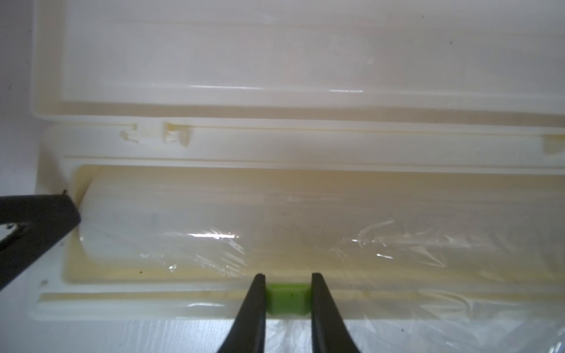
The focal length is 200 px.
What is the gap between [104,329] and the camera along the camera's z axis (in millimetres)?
146

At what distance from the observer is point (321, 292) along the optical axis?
8.1 centimetres

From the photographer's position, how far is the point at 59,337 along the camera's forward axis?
145mm

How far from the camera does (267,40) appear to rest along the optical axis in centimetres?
10.9

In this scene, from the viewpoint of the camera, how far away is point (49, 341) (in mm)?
145

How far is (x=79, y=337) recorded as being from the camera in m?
0.145

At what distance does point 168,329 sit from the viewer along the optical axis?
0.493 ft
